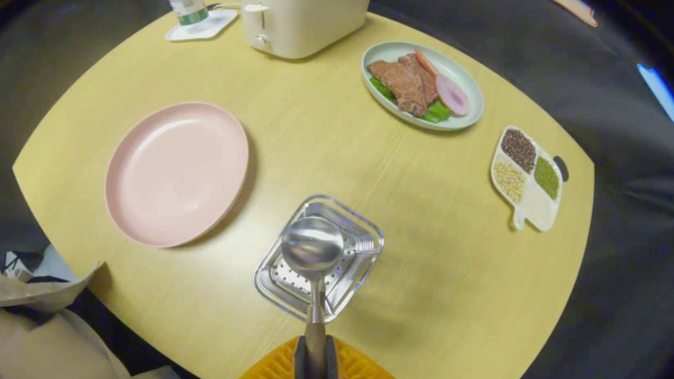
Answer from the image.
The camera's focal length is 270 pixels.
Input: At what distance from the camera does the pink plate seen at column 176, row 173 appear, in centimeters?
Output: 30.4
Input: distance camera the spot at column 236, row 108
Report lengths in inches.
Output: 13.8
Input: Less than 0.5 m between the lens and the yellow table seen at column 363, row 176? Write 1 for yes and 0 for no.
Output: 1
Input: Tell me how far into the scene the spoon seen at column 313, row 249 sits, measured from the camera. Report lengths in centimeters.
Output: 16.8
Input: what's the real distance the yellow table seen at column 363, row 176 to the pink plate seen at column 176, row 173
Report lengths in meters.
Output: 0.243
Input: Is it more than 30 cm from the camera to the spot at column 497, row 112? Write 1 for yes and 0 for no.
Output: 1
